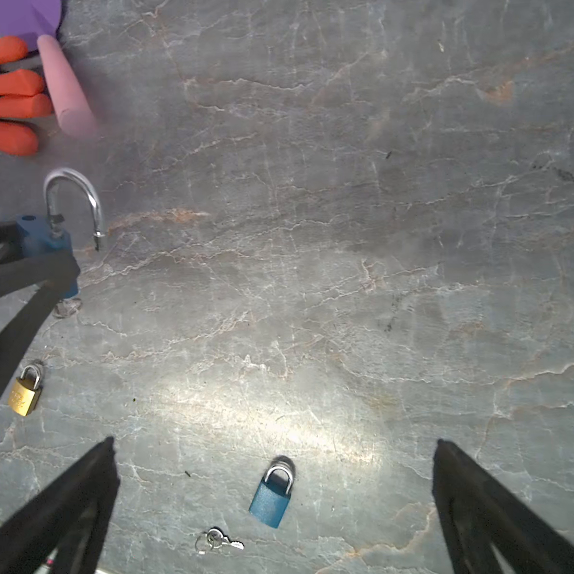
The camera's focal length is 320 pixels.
If the gripper were moved to the right, would it end up farther from the brass padlock @ (25, 393)? Yes or no?
Answer: yes
Does the purple trowel @ (25, 18) fall outside a 9 inches radius around the gripper's fingertips? Yes or no?
Answer: yes
So the gripper's too close to the blue padlock @ (273, 493) — which way should it move in the image, up or down?
Answer: up
If the brass padlock @ (25, 393) had to go to where the blue padlock @ (273, 493) is, what would the move be in the camera's left/right, up/down and forward/back directions? Answer in inches. Round it.
Answer: right by 9; down by 2; back by 2
